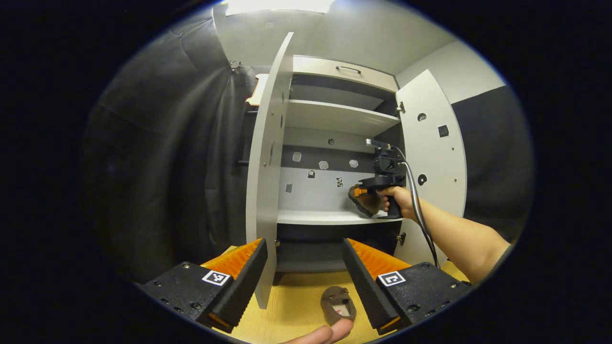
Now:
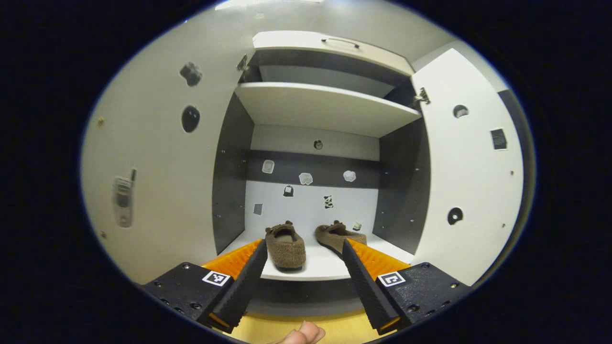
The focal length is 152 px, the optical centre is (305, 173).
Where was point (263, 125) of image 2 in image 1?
[292, 127]
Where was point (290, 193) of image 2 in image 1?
[313, 175]
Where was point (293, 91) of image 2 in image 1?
[320, 107]
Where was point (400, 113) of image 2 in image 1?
[386, 120]
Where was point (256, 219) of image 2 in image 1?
[288, 196]
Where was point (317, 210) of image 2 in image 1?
[332, 188]
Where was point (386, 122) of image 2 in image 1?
[377, 126]
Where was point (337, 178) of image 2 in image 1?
[345, 165]
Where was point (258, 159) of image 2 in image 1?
[290, 151]
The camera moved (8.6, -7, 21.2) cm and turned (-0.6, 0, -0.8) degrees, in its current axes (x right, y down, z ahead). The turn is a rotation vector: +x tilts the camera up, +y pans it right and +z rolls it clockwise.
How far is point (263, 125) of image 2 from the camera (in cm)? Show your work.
In image 1: (292, 127)
Lens distortion: too large to triangulate
Estimated depth ≈ 49.6 cm
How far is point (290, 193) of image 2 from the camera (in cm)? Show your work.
In image 1: (313, 175)
Lens distortion: small
Corrected for the turn = (313, 175) rotated by (0.6, 0, 0.8) degrees = (313, 174)
Shift in x = 313 - 290 = 23 px
Pixels from centre = 313 - 305 = 8 px
Depth = (focal length × move right - pixels from centre × move ahead) / shift = (152 × 8.6 - 8 × 21.2) / 23 = (1307.2 - 169.6) / 23 = 1137.6 / 23 = 49.5 cm
